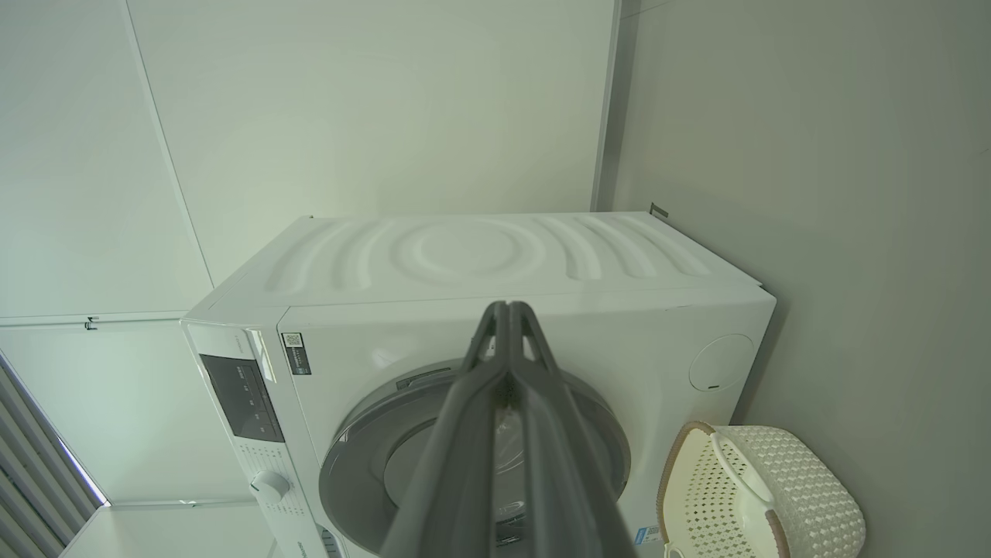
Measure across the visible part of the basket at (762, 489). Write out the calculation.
Physical size ≈ 26.1 cm
Opposite edges: (658, 489), (846, 489)
Apparent size = 846 - 658 = 188 px
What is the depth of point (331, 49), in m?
0.87
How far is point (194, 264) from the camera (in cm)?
105.4
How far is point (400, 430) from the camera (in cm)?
52.5
